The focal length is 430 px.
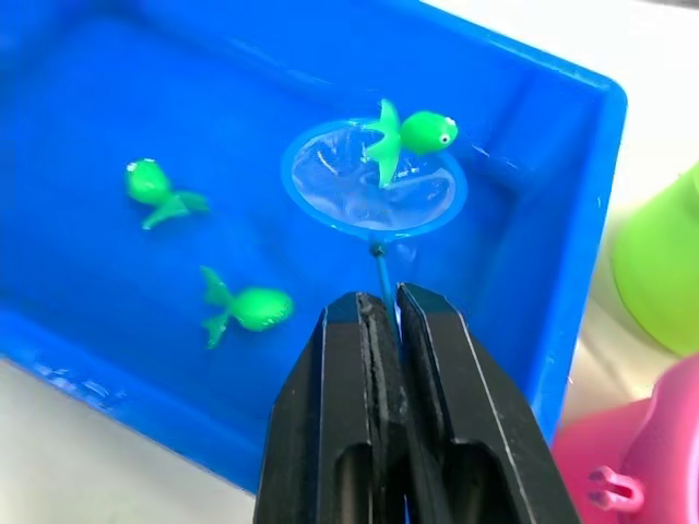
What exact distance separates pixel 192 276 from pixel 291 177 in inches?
2.33

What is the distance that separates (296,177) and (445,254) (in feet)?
0.263

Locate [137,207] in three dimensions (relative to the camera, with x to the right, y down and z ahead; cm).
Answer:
(-9.4, -2.4, 18.9)

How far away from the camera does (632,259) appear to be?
0.209m

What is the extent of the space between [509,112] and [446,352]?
17.3 cm

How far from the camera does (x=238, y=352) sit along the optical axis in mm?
168

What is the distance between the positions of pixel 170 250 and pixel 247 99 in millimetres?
96

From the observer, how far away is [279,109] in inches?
8.98

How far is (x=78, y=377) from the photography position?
0.337ft

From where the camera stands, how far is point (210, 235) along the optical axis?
18.9 centimetres

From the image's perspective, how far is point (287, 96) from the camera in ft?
0.761

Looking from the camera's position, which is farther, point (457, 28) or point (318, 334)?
point (457, 28)

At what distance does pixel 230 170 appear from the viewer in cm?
20.6

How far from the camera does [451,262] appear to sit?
7.95 inches

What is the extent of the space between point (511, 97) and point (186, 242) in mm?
163

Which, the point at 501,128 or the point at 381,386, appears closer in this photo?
the point at 381,386

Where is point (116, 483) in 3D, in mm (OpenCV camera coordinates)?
(-83, 80, 151)

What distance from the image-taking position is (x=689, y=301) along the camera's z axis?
185mm

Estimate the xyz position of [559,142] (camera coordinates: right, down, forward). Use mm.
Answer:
(99, -56, 198)

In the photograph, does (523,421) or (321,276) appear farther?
(321,276)

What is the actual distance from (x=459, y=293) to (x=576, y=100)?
100 millimetres

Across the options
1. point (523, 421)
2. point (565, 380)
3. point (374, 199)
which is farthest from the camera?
point (374, 199)

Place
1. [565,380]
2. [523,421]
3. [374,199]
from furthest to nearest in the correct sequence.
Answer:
[374,199] > [565,380] > [523,421]
